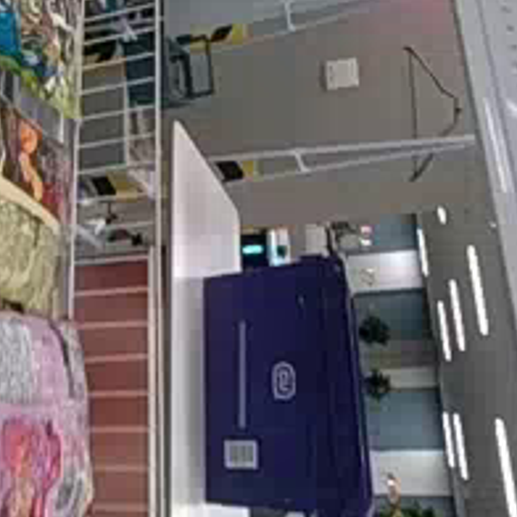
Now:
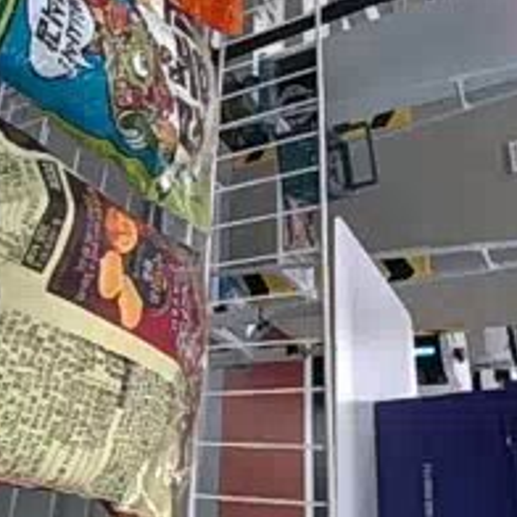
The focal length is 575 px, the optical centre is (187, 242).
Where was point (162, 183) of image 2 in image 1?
[47, 87]
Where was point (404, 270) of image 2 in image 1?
[235, 171]
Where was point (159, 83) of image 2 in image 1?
[46, 16]
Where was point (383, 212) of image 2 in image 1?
[223, 120]
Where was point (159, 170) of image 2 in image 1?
[46, 78]
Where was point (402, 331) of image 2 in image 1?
[229, 222]
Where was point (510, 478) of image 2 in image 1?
[299, 327]
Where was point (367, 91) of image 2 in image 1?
[209, 4]
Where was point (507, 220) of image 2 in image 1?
[320, 131]
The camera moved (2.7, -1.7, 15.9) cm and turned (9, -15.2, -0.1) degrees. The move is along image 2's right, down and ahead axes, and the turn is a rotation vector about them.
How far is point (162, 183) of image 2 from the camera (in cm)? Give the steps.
Match in image 1: (47, 87)
Lens distortion: small
Without the rotation = (47, 87) rotated by (-9, 15.2, 0.1) degrees = (204, 184)
Shift in x = 204 - 162 = 42 px
Pixels from centre = 204 - 187 = 17 px
Depth = (focal length * move right - pixels from centre * move ahead) / shift = (575 * 2.7 - 17 * 15.9) / 42 = (1552.5 - 270.3) / 42 = 1282.2 / 42 = 30.5 cm
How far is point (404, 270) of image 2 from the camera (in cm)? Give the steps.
Match in image 1: (235, 171)
Lens distortion: small
Without the rotation = (235, 171) rotated by (-9, 15.2, 0.1) degrees = (395, 261)
Shift in x = 395 - 404 = -9 px, too small to triangulate
Depth ≈ 197.9 cm
